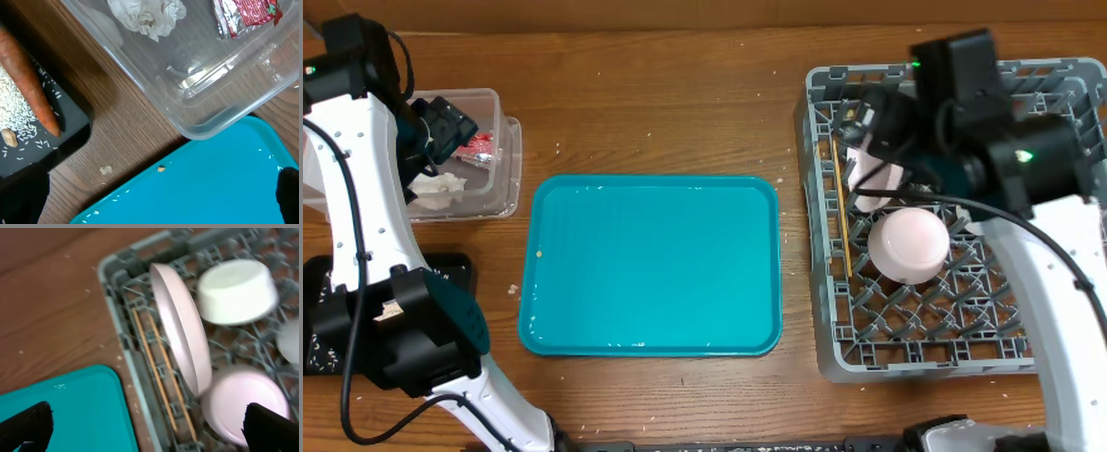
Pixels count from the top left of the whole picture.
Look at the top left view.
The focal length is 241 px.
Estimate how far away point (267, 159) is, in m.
0.301
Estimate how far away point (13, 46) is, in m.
0.233
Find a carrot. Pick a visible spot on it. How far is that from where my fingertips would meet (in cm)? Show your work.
Where the fingertips would meet: pixel (161, 176), depth ≈ 9.5 cm
Carrot: pixel (26, 80), depth ≈ 24.5 cm
Ahead = object depth − fingertip depth = 24.5 − 9.5 = 15.0 cm
Right of the fingertips ≈ -14.1 cm
Down from the fingertips ≈ -4.6 cm
Distance = √(ahead² + right² + down²) = √(15.0² + (-14.1)² + (-4.6)²) = 21.1 cm
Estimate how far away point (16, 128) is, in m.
0.280
